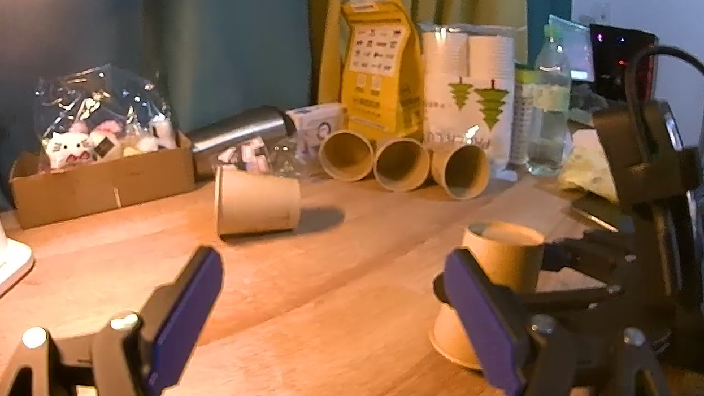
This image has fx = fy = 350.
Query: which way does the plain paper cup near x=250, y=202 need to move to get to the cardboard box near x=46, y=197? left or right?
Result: left
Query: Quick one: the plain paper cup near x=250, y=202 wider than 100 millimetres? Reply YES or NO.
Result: NO
